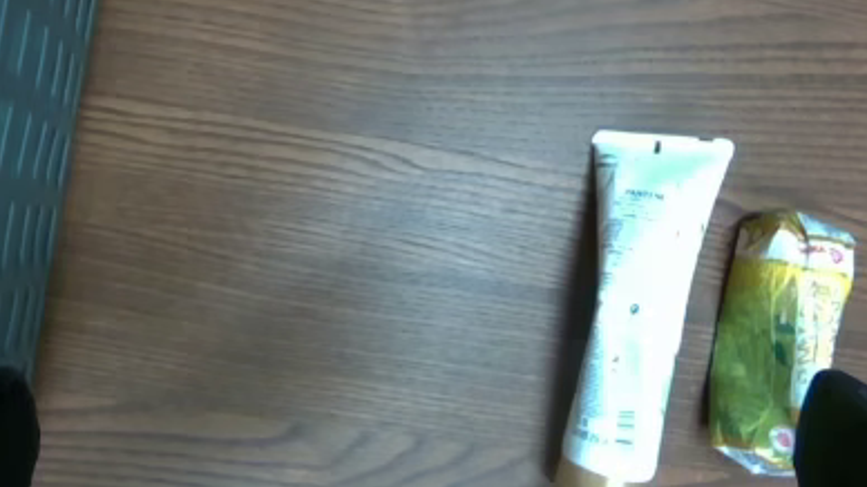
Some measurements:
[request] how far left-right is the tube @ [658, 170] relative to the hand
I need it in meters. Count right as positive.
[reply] +0.139
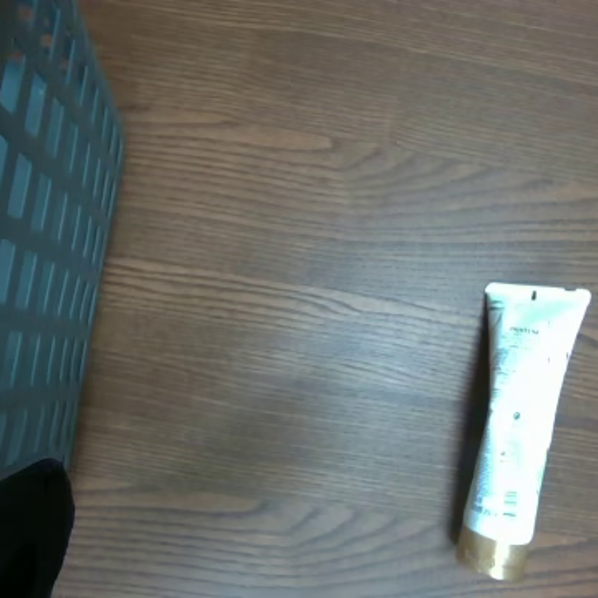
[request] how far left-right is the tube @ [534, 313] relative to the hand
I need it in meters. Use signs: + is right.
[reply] +0.139
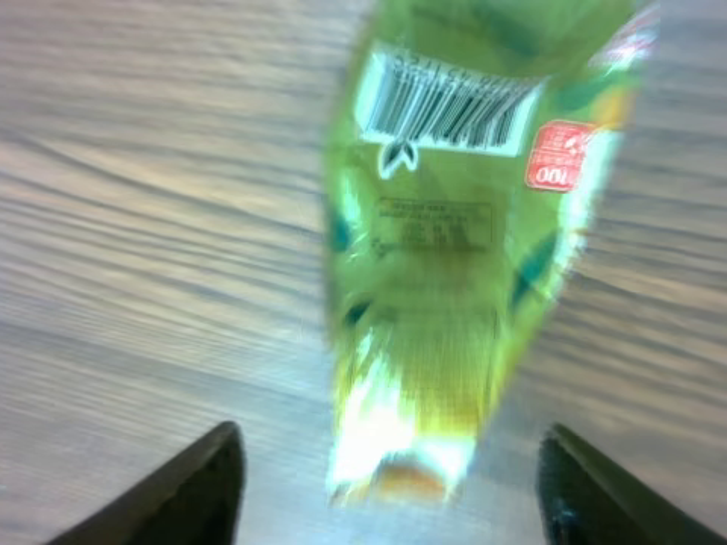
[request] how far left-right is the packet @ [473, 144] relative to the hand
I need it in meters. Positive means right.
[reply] +0.017
